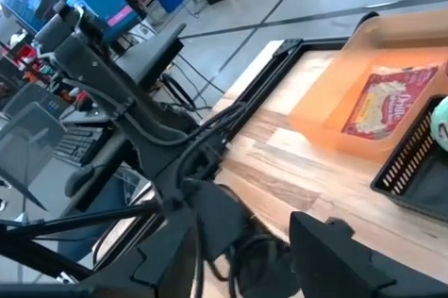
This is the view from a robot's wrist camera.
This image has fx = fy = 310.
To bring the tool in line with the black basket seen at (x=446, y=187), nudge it right.
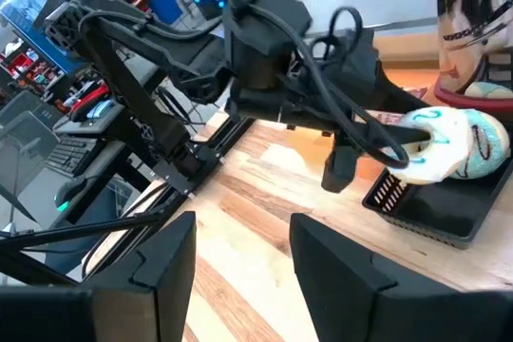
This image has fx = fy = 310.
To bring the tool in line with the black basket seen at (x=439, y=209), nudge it right.
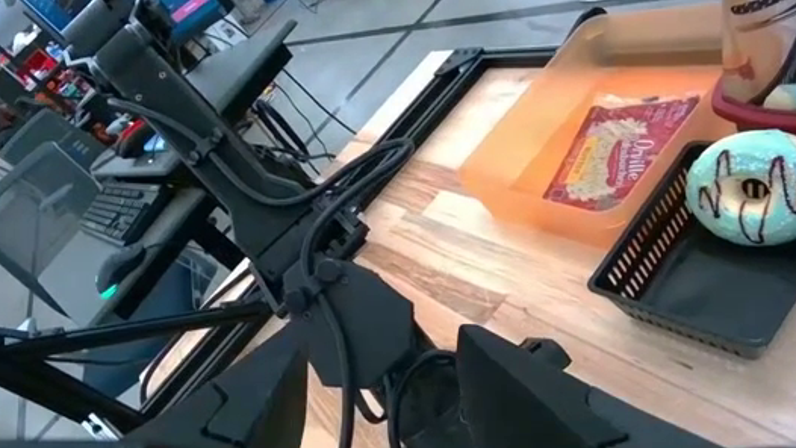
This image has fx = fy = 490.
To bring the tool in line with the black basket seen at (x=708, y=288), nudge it right.
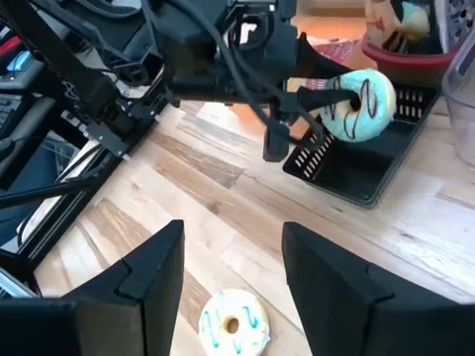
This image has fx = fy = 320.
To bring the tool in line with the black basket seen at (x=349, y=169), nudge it right.
